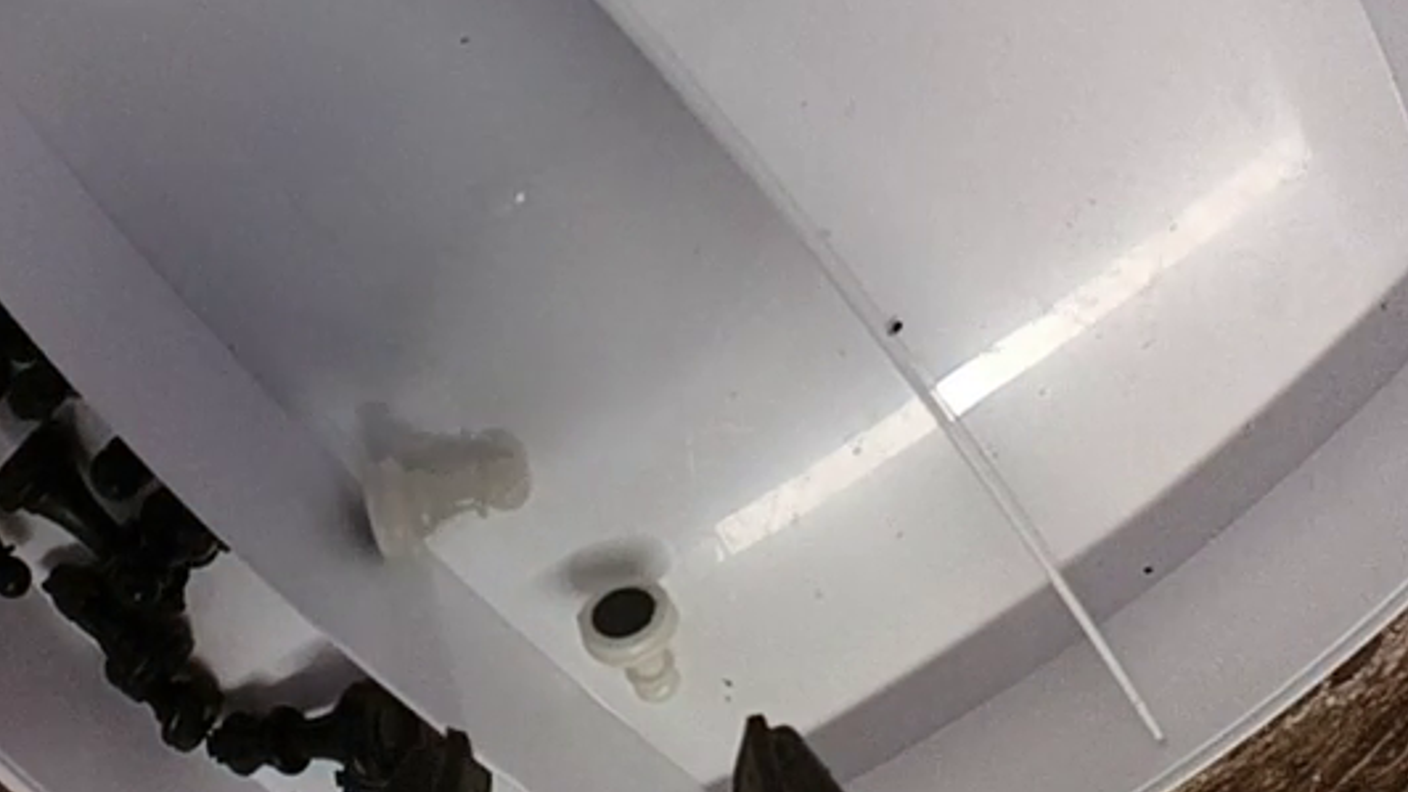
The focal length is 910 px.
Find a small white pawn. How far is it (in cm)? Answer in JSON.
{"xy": [440, 478], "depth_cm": 13.5}
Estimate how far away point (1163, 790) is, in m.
0.109
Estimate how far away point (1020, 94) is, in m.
0.116
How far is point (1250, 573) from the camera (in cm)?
12.4
